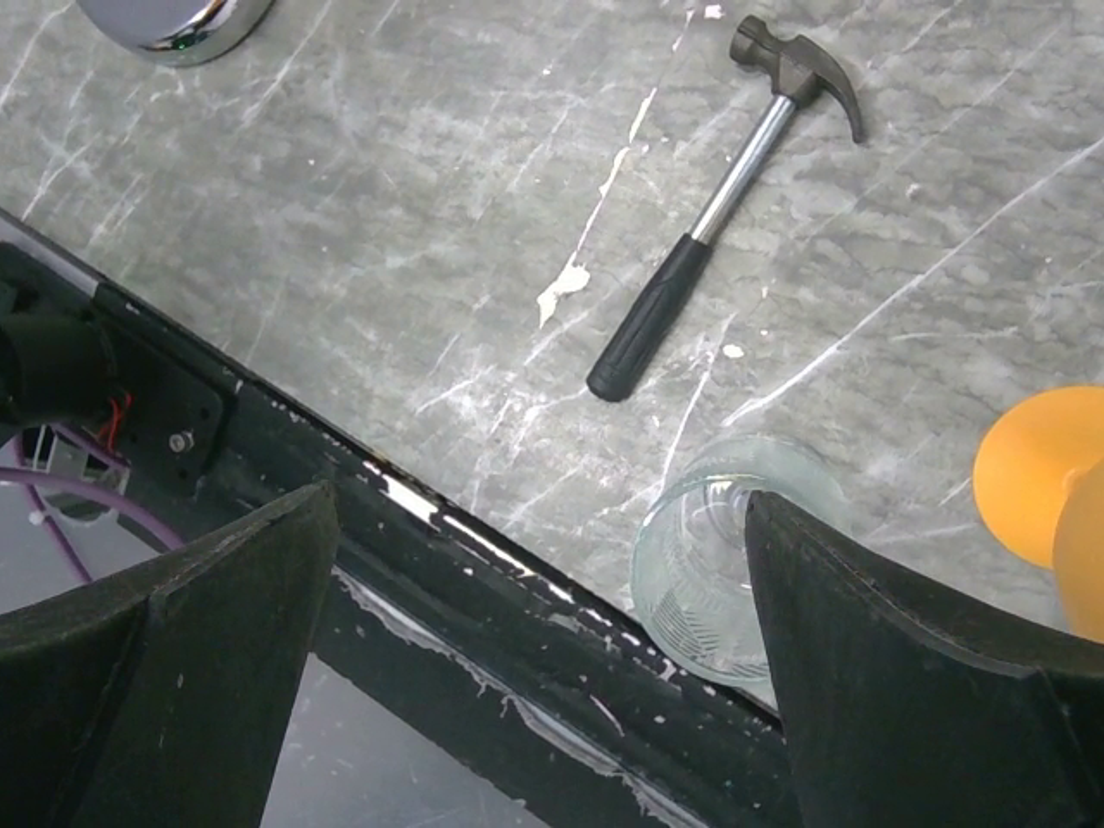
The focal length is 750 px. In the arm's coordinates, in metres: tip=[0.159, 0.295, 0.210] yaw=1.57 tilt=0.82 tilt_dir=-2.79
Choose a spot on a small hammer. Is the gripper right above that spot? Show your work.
Small hammer: at (802, 69)
Where the gripper would land: (713, 405)
Gap right in the picture ≈ 0.036 m
Gap up in the picture ≈ 0.135 m
Picture right, in the arm's axes = (cos(yaw), sin(yaw)) = (cos(1.57), sin(1.57)) = (0.001, 1.000)
Picture up, in the arm's axes = (-sin(yaw), cos(yaw)) = (-1.000, 0.001)
Move = gap right × picture right + gap up × picture up = 0.036 × (0.001, 1.000) + 0.135 × (-1.000, 0.001) = (-0.135, 0.036) m
Target = tip + move = (0.159, 0.295) + (-0.135, 0.036) = (0.024, 0.331) m
Length of the move = √((-0.135)² + 0.036²) = 0.140 m
Lined up (within 0.02 m)? 0.140 ≥ 0.02, so no
